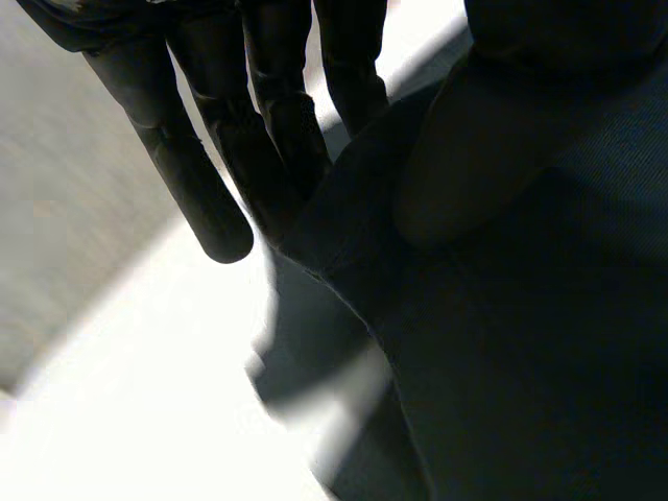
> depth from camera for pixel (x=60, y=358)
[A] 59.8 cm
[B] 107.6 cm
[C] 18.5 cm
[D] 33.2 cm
A
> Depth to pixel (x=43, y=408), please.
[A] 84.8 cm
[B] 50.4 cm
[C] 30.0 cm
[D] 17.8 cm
B
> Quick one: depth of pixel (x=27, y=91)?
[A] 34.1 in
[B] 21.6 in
B
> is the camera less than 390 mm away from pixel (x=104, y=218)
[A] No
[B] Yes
A
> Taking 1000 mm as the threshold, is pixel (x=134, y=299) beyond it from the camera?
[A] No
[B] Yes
A
